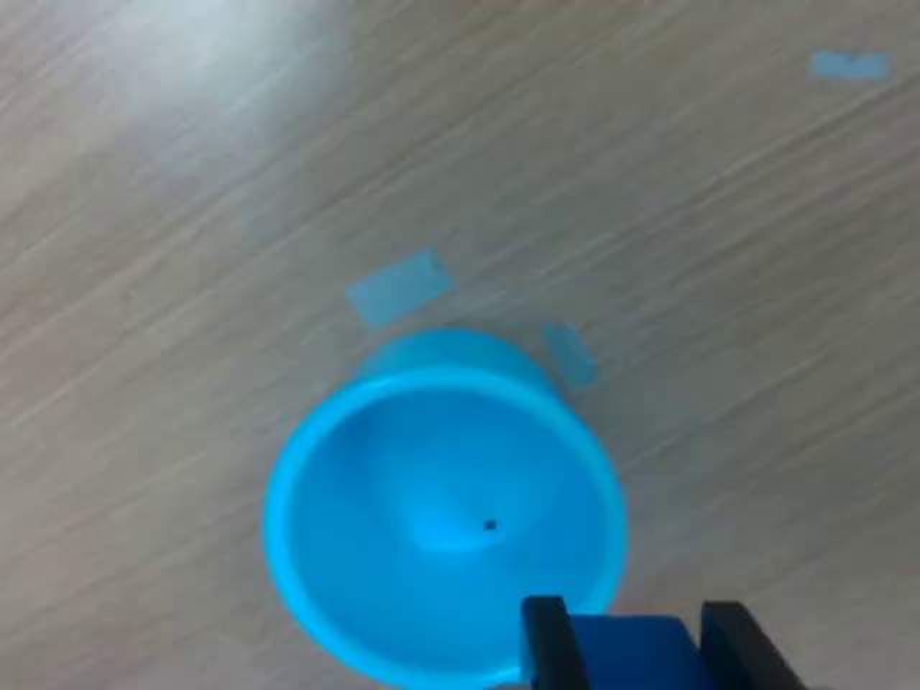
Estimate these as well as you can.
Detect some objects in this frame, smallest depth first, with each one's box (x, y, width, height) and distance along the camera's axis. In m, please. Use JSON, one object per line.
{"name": "blue tape piece", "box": [811, 50, 79, 30], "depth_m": 0.275}
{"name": "blue tape piece", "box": [348, 250, 106, 78], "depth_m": 0.298}
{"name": "blue tape piece", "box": [542, 325, 56, 63], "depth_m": 0.304}
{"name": "blue plastic cup", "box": [264, 331, 363, 359], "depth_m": 0.314}

